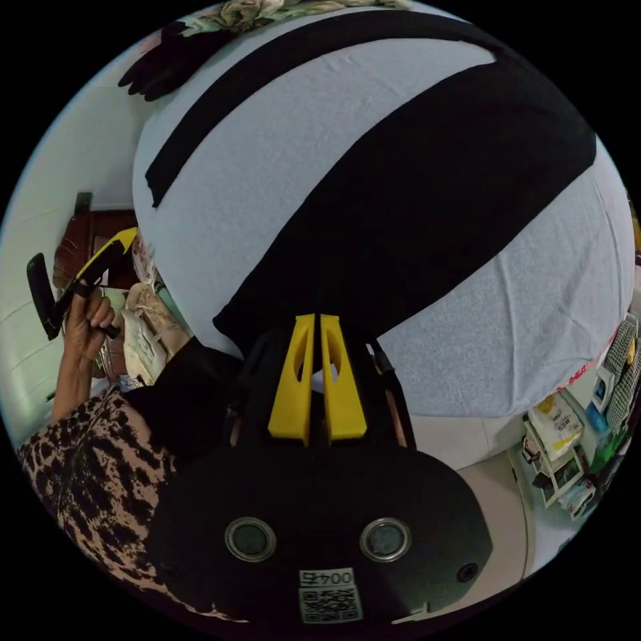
the spot at [328, 217] z distance from camera (centimeters)	23
the spot at [300, 256] distance from lens (centimeters)	26
distance between the spot at [440, 337] and the spot at [266, 164] (centimeters)	37
estimated 3D distance, the spot at [278, 193] to the spot at [328, 217] (centimeters)	9
farther-by the spot at [266, 164] vs the spot at [408, 187] (centimeters)	4
